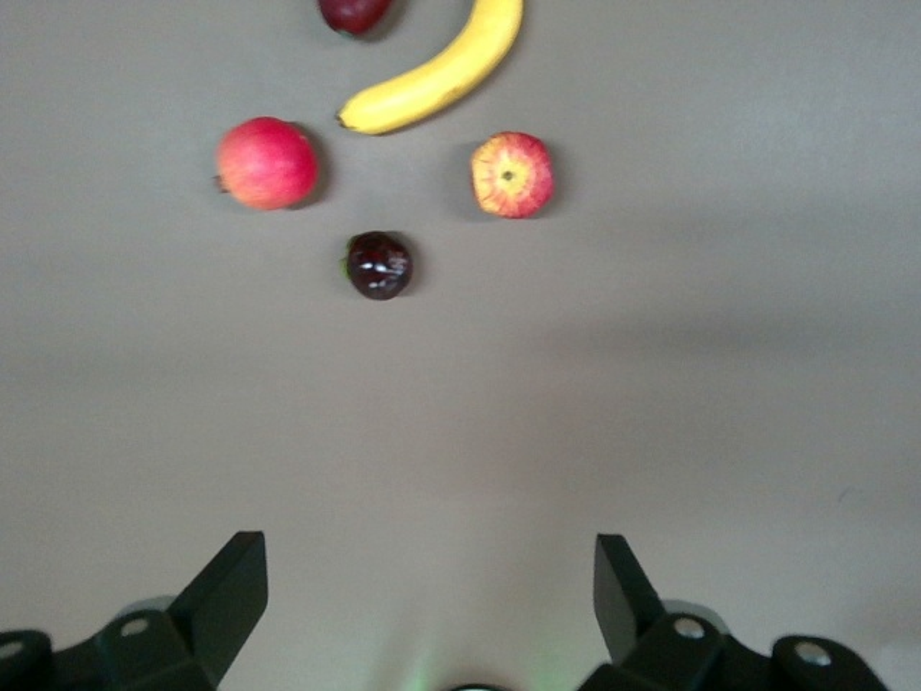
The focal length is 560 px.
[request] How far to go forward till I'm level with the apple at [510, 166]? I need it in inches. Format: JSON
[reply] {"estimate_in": 11}
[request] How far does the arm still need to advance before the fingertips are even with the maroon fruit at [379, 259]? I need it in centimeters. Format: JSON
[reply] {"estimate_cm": 33}
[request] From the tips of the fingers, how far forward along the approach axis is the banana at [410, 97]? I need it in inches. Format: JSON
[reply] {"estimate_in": 12}
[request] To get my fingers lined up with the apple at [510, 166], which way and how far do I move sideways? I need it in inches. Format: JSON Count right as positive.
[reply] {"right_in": 2}
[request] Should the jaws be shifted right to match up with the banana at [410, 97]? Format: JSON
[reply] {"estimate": false}
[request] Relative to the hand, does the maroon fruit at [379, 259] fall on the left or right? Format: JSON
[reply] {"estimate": "left"}
